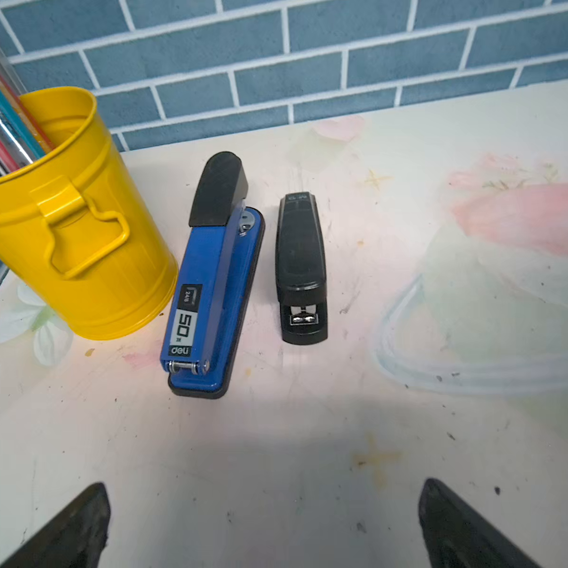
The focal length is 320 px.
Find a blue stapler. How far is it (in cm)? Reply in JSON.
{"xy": [213, 294], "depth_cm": 17.6}
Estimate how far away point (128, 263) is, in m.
0.191
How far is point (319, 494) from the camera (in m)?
0.153
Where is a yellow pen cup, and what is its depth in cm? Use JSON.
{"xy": [54, 216], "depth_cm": 14.8}
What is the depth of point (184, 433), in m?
0.178
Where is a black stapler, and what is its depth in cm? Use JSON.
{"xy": [300, 266], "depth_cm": 18.1}
